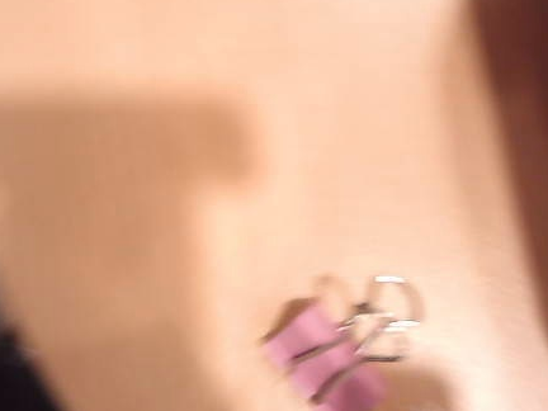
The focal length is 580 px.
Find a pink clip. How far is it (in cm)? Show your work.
Position in the image: (345, 386)
Opposite edges: (300, 391), (353, 346)
Apparent size = √((353 - 300)² + (391 - 346)²) = 70 px
Real size ≈ 1.7 cm
Distance from the camera = focal length × real size / apparent size = 580 × 1.7 / 70 = 14.1 cm
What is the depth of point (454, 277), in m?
0.14
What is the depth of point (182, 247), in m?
0.15
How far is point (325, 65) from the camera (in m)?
0.15
